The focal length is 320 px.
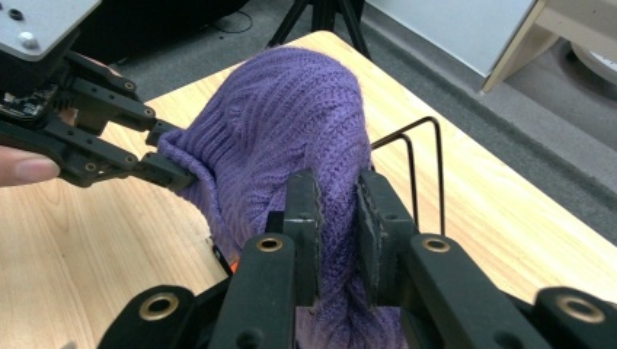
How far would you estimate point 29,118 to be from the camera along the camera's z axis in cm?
16.3

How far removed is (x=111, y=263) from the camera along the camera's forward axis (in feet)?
1.051

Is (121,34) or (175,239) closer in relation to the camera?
(175,239)

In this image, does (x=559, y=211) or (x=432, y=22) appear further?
(x=432, y=22)

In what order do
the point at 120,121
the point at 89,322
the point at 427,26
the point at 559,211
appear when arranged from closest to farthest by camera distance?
the point at 120,121
the point at 89,322
the point at 559,211
the point at 427,26

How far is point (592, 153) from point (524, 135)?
240mm

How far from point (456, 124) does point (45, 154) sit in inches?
51.61

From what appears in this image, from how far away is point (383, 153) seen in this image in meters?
0.408

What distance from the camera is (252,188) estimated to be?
0.460 feet

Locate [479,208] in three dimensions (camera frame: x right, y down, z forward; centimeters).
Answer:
(20.1, 4.0, 36.9)

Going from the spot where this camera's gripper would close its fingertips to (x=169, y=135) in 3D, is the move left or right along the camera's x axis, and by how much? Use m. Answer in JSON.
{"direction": "left", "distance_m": 0.103}

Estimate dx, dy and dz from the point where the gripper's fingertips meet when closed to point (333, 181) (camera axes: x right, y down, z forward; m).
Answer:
(-0.001, -0.004, -0.014)

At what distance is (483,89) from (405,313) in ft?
4.882

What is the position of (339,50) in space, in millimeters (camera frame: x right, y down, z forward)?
(53, -206, 524)

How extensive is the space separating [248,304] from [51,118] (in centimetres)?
18.7

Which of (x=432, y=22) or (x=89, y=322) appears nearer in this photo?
(x=89, y=322)

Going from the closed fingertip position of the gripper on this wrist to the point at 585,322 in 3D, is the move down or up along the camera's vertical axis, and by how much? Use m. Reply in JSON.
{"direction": "down", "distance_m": 0.017}

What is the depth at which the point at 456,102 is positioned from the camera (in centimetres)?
130.9

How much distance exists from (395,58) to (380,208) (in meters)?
1.537

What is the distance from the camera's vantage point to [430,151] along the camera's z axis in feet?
1.356

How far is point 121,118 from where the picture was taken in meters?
0.220

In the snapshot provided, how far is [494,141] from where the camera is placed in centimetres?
119.3

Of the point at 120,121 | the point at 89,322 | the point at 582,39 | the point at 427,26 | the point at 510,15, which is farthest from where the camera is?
the point at 427,26

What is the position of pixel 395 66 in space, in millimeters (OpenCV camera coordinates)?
(396, -492, 1436)

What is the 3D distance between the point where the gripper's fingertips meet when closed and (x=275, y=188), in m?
0.027

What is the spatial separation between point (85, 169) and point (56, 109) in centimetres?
4.4

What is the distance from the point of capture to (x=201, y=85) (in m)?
0.470
